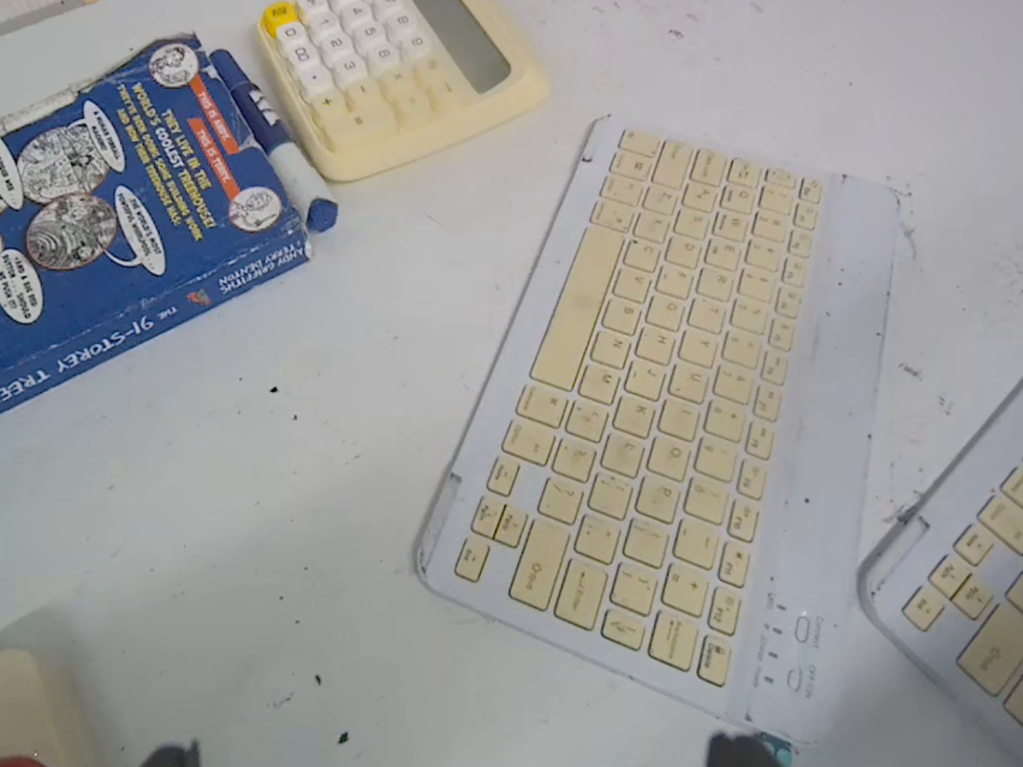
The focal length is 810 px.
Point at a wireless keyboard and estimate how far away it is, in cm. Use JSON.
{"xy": [679, 397], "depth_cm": 32.6}
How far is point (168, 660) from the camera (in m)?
0.279
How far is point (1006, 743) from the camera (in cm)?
25.8
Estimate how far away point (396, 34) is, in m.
0.419
